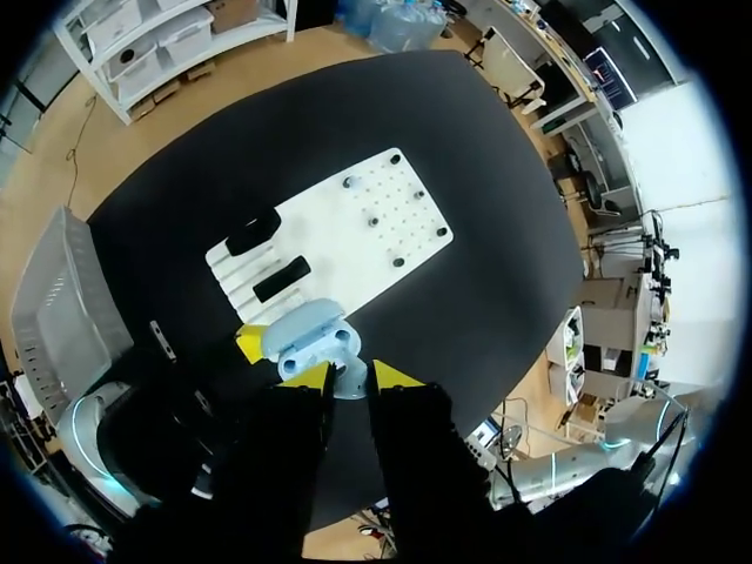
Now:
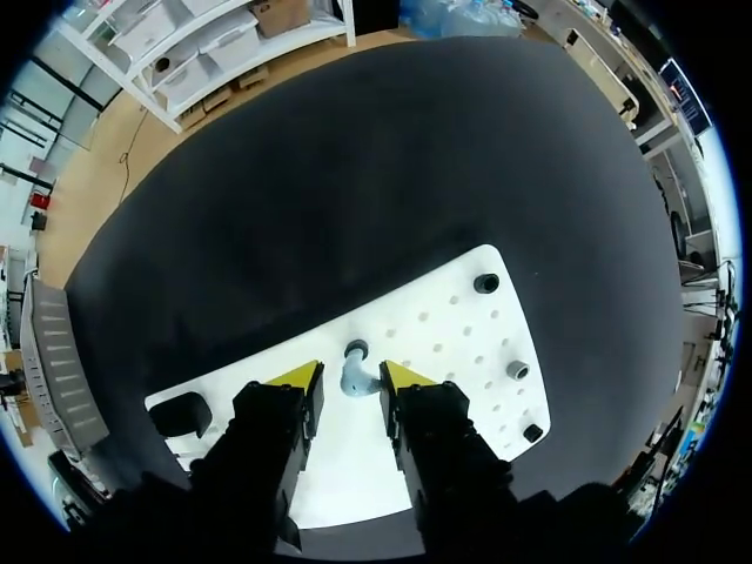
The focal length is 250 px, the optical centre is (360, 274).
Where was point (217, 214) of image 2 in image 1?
[273, 137]
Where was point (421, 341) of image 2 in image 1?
[375, 180]
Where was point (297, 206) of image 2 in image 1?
[316, 134]
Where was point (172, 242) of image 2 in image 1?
[240, 151]
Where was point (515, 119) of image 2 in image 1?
[412, 100]
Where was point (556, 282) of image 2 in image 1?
[435, 166]
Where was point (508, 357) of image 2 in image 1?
[415, 191]
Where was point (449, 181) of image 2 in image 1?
[379, 126]
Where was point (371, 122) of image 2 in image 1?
[344, 102]
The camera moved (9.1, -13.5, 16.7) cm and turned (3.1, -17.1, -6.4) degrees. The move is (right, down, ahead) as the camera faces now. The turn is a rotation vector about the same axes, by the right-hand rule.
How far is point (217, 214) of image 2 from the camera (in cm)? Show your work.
Same point in image 1: (273, 137)
Lens distortion: too large to triangulate
Depth ≈ 14.8 cm
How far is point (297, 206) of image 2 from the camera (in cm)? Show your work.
Same point in image 1: (316, 134)
Lens distortion: too large to triangulate
Depth ≈ 14.5 cm
